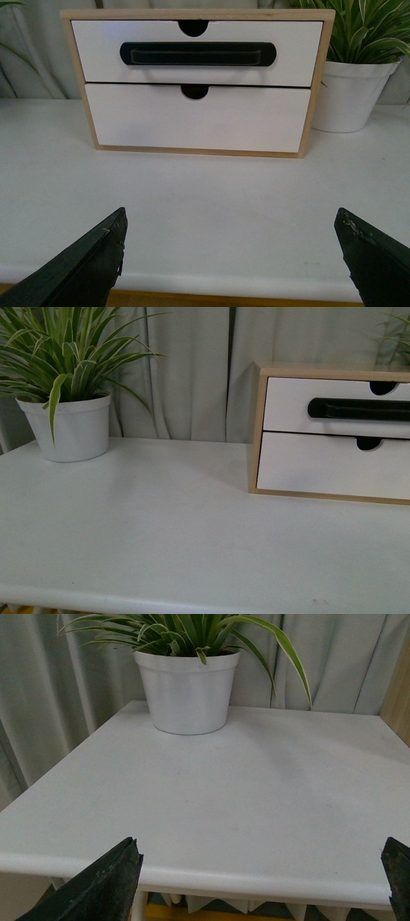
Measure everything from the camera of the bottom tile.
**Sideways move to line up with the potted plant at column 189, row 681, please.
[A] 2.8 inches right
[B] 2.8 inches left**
B

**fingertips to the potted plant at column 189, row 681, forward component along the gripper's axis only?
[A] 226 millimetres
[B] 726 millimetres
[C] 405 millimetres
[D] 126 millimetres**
C

